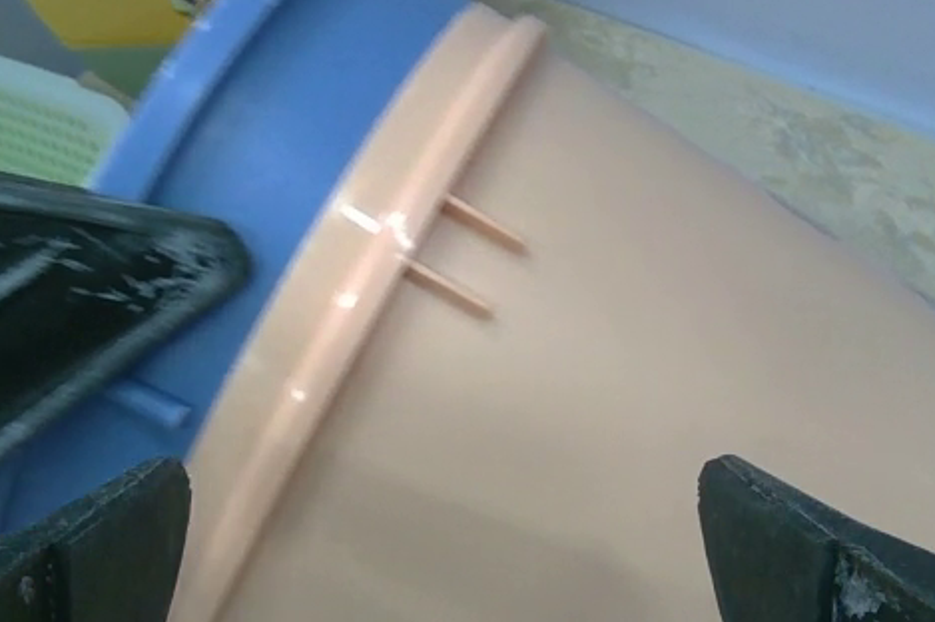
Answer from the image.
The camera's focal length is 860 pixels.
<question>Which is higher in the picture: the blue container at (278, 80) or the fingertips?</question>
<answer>The blue container at (278, 80).</answer>
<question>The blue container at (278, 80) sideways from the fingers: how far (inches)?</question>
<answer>1.3 inches to the left.</answer>
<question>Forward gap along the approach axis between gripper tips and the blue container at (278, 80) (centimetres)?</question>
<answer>7.9 centimetres.</answer>
